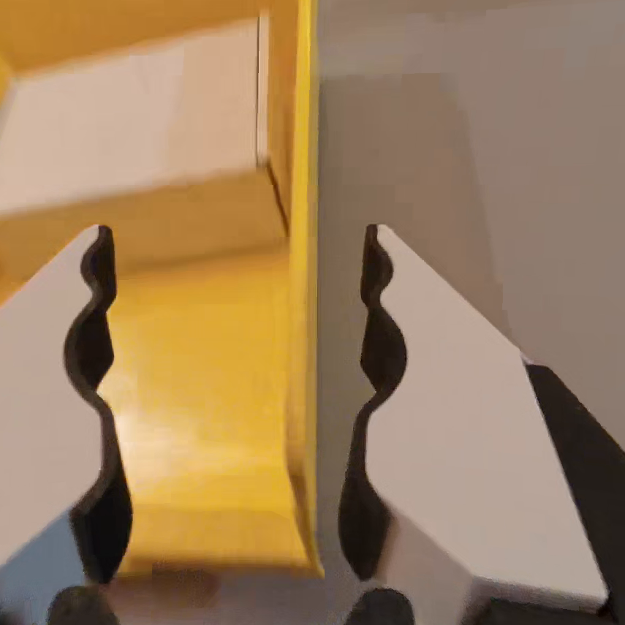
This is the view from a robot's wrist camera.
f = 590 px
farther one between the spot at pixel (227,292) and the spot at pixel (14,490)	the spot at pixel (227,292)
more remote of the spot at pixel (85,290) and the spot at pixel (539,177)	the spot at pixel (539,177)
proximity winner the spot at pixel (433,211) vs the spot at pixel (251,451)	the spot at pixel (251,451)
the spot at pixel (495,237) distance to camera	29cm
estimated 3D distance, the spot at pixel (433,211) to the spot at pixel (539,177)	5cm
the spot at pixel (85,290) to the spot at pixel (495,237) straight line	22cm
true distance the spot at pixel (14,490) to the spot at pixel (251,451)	18cm
